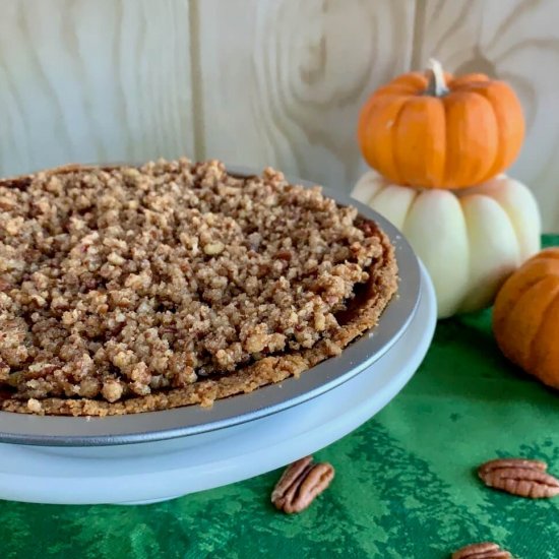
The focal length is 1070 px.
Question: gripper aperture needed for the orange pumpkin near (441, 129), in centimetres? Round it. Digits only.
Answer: 8

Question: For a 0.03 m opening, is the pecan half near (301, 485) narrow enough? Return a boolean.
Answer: True

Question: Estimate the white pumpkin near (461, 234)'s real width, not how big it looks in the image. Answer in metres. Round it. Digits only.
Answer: 0.09

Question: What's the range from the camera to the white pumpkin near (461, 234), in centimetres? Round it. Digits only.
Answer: 51

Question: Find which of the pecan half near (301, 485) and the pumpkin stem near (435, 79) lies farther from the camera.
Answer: pumpkin stem

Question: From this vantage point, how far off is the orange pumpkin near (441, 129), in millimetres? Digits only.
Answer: 500

